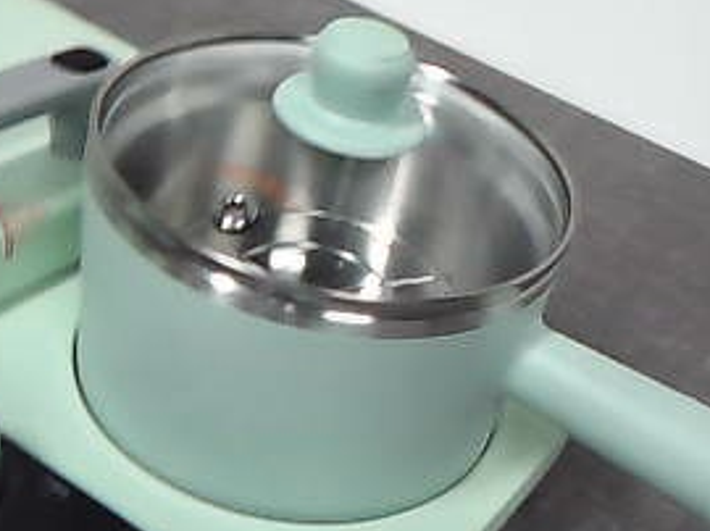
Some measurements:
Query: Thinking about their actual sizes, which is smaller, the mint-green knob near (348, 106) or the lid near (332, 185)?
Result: mint-green knob
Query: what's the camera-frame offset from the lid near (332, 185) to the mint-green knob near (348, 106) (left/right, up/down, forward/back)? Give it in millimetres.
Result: right by 8, up by 18, back by 52
